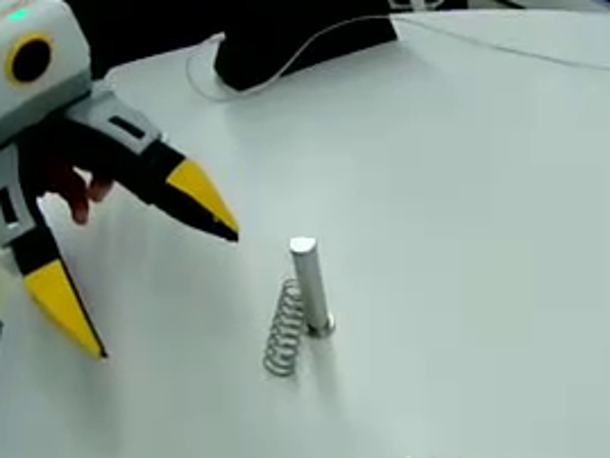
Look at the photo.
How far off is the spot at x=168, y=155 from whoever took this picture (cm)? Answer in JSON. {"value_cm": 24.3}
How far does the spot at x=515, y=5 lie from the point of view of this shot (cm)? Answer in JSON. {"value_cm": 327.1}
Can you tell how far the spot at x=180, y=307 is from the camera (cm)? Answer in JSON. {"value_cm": 26.8}
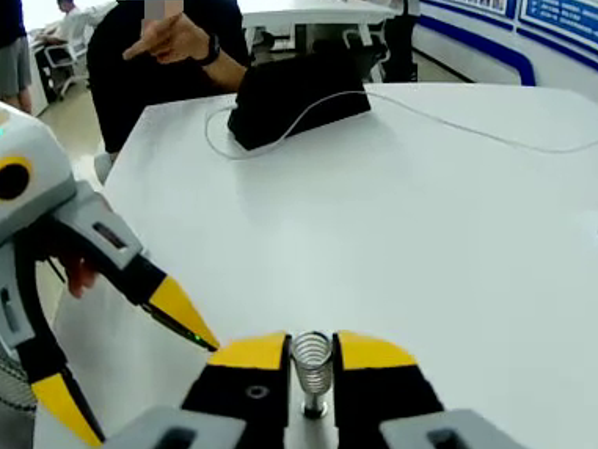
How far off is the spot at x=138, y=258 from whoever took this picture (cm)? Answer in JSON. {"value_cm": 17.2}
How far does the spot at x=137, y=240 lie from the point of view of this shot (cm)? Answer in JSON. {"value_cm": 17.7}
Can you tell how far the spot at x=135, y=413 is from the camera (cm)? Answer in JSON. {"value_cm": 18.0}
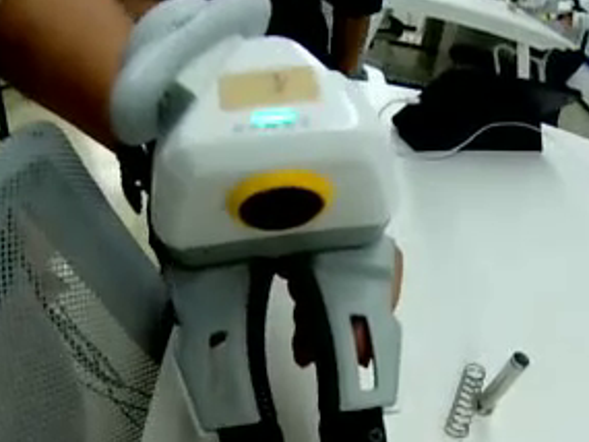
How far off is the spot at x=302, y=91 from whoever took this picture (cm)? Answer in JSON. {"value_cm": 10.6}
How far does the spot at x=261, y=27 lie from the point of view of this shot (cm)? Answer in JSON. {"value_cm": 12.8}
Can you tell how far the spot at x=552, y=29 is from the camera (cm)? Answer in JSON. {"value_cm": 191.4}
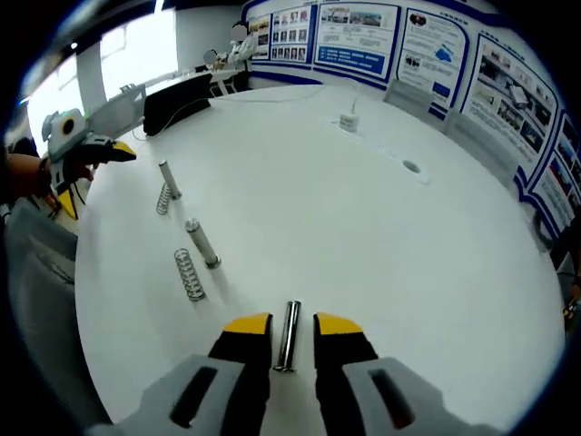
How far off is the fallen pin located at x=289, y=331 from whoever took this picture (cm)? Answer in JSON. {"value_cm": 12.9}
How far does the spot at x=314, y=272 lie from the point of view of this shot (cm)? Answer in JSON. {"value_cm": 17.0}
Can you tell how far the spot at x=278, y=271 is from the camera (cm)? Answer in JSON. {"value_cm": 16.9}
